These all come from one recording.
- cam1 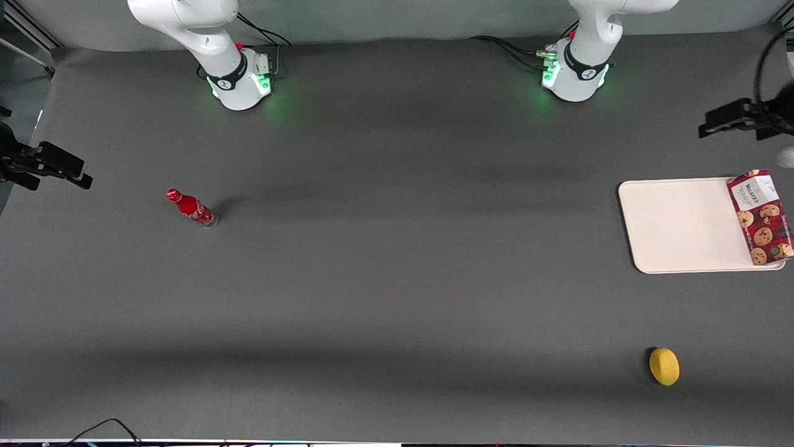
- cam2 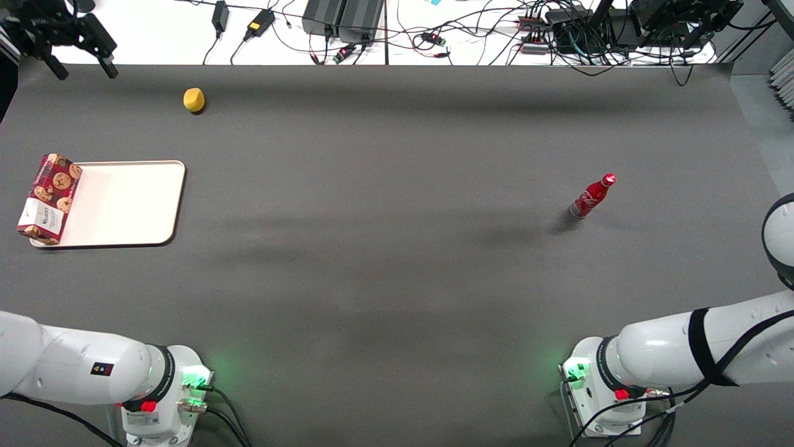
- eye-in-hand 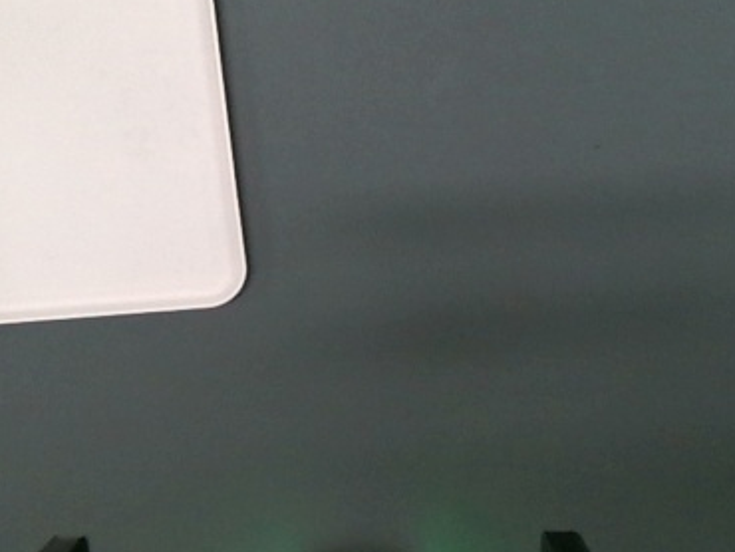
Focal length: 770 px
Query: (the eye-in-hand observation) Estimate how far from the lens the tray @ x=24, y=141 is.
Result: 58.0 cm.
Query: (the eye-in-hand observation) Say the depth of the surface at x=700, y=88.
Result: 57.4 cm.
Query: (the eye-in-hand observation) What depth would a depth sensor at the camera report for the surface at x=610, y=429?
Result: 66.9 cm.
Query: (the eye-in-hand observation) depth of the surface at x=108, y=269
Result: 61.4 cm.
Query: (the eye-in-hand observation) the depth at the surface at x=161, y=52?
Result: 56.0 cm.
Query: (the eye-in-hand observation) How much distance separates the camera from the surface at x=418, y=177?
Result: 59.3 cm.
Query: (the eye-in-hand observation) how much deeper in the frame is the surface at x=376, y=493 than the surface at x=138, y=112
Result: 11.4 cm.
